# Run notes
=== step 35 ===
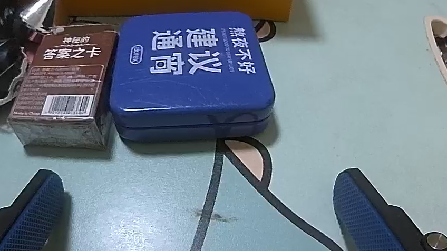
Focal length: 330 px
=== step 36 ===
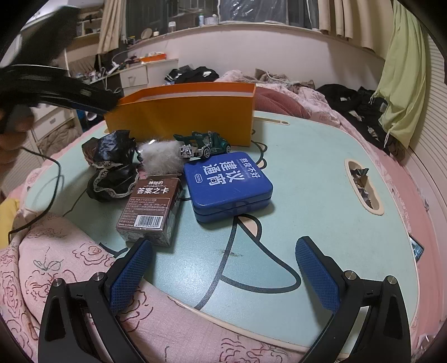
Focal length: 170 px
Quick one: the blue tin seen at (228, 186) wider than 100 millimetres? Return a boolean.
false
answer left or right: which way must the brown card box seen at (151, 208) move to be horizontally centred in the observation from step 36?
right
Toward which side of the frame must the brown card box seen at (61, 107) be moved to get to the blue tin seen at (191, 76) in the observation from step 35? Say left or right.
right
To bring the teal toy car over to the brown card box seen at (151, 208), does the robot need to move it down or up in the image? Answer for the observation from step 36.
down
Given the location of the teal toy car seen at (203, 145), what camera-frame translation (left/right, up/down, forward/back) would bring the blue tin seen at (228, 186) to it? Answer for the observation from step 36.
23 millimetres to the left / 40 millimetres up / 32 millimetres forward
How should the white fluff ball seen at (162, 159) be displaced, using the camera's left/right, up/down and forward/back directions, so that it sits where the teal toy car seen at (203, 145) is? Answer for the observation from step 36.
36 millimetres to the right / 16 millimetres up / 19 millimetres forward
